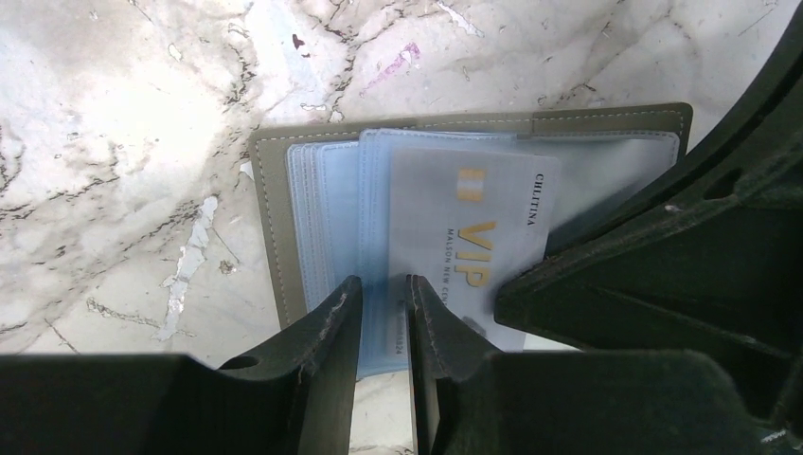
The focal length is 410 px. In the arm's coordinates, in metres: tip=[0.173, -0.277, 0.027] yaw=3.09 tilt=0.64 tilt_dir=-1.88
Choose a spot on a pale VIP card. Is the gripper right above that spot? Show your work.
Pale VIP card: at (472, 198)
Where the gripper would land: (384, 281)
Offset right in the picture ~ 0.029 m
Offset up in the picture ~ 0.032 m
Picture right, in the arm's axes = (cos(yaw), sin(yaw)) = (cos(3.09), sin(3.09)) = (-0.999, 0.052)
Picture up, in the arm's axes = (-sin(yaw), cos(yaw)) = (-0.052, -0.999)
Move = offset right * picture right + offset up * picture up = 0.029 * (-0.999, 0.052) + 0.032 * (-0.052, -0.999) = (-0.031, -0.030) m
Goal = tip + move = (0.173, -0.277) + (-0.031, -0.030) = (0.142, -0.307) m
Distance to move = sqrt((-0.031)**2 + (-0.030)**2) = 0.043 m
Lined up (within 0.02 m)? 0.043 >= 0.02, so no
